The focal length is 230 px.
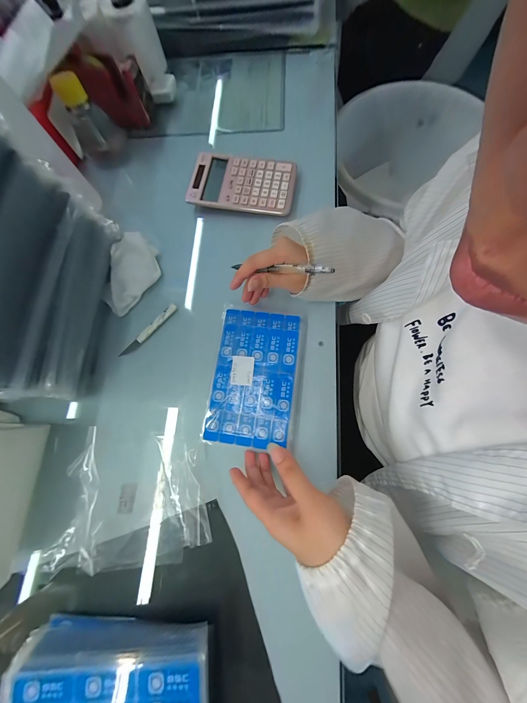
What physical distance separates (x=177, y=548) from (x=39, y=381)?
0.253 m

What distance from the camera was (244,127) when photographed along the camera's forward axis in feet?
1.409

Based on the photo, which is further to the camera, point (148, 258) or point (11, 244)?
point (148, 258)

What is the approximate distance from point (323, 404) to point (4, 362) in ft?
1.264

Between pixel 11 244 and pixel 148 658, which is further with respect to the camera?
pixel 11 244

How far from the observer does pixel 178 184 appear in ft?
1.899

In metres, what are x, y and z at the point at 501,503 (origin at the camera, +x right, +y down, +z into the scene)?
(0.159, 0.101, 0.154)

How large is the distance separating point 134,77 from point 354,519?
756mm

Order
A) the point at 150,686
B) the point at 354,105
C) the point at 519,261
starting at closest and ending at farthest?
the point at 519,261, the point at 150,686, the point at 354,105

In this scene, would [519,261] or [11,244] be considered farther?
[11,244]

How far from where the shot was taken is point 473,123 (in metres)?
0.822

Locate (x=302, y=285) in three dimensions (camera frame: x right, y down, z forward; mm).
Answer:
(50, -83, 291)

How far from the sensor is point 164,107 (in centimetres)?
47.3

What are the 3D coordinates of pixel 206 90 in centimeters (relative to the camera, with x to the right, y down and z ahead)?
(-12.1, -55.5, 49.2)

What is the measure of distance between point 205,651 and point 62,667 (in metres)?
0.142

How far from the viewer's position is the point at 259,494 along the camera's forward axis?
231mm

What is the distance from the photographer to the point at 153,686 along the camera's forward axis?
22.0 cm

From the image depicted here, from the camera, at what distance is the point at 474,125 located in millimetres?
825

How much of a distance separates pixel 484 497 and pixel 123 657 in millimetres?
364

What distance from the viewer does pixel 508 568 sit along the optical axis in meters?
0.172

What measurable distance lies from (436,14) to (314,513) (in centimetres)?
128.2

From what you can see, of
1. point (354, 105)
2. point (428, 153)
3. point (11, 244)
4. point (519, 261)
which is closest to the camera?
point (519, 261)

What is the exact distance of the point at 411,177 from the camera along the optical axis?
94.2cm
